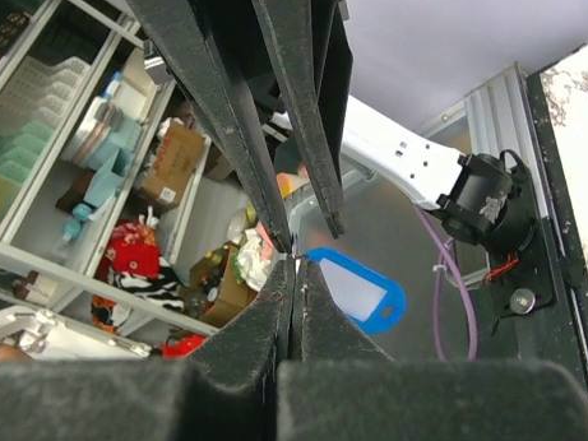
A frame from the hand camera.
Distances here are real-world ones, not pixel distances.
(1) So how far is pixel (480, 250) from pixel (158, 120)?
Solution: About 2.18 meters
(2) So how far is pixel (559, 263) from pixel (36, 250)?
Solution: About 2.23 meters
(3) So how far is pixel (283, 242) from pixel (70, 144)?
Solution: About 2.37 meters
